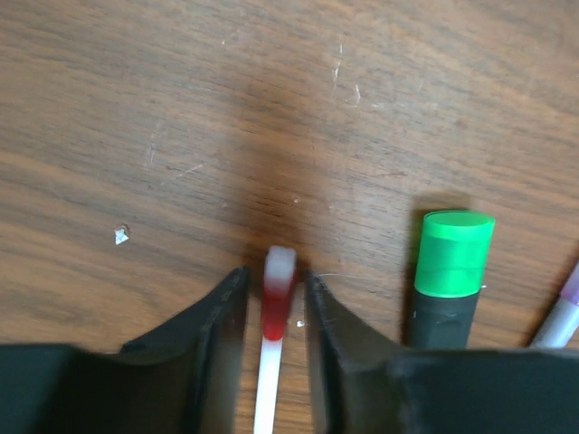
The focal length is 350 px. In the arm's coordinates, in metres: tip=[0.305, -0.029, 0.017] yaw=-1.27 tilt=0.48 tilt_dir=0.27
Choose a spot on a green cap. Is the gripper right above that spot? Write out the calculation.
Green cap: at (455, 243)
Spot straight below the gripper: (275, 278)
Gap right in the picture ≈ 0.067 m
Gap up in the picture ≈ 0.021 m
Picture right, in the arm's axes = (cos(yaw), sin(yaw)) = (cos(-1.27), sin(-1.27)) = (0.296, -0.955)
Picture up, in the arm's axes = (-sin(yaw), cos(yaw)) = (0.955, 0.296)
Move = gap right · picture right + gap up · picture up = 0.067 · (0.296, -0.955) + 0.021 · (0.955, 0.296) = (0.040, -0.058) m
New position = tip + move = (0.305, -0.029) + (0.040, -0.058) = (0.345, -0.087) m
Length of the move = √(0.040² + (-0.058)²) = 0.070 m
Lined up (within 0.02 m)? 0.070 ≥ 0.02, so no
